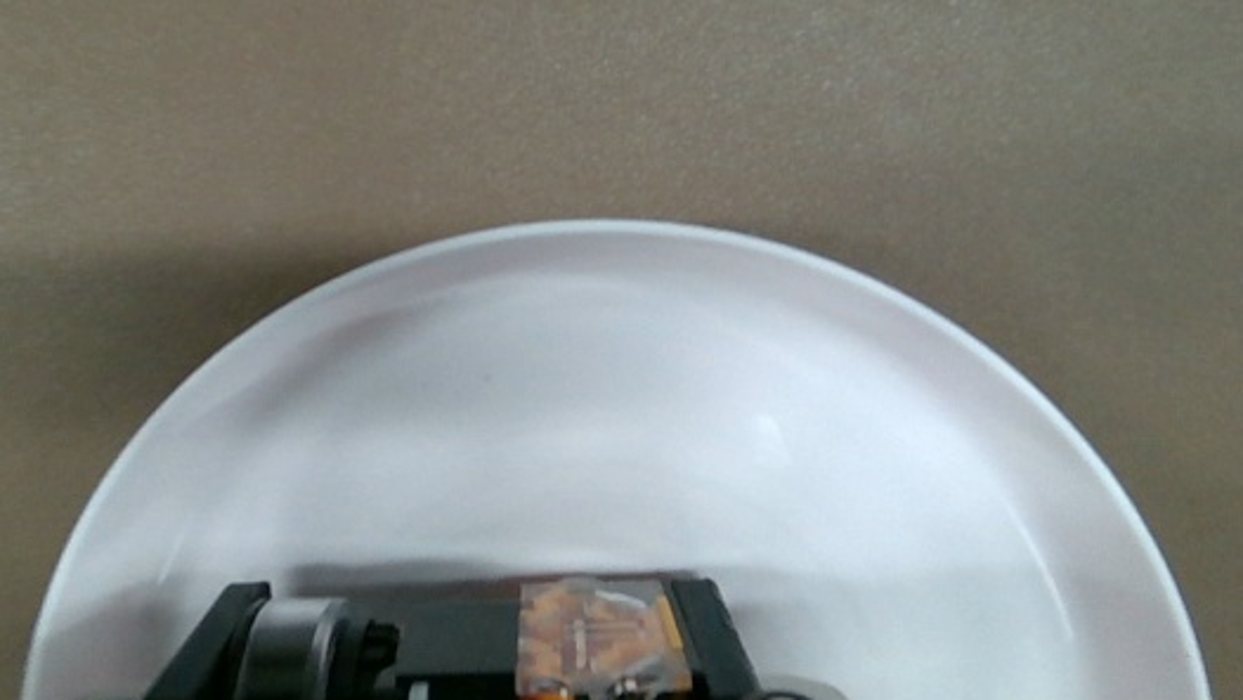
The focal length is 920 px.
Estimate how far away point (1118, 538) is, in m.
0.136
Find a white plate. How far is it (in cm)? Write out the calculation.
Pixel: (532, 398)
Edge pixels: (118, 460), (1158, 559)
Apparent span = sqrt((1158 - 118)^2 + (559 - 460)^2) = 1045 px
Physical span ≈ 15.6 cm
Depth = focal length * physical span / apparent span = 920 * 15.6 / 1045 = 13.7 cm
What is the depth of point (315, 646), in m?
0.123
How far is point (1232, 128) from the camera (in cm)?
14.3
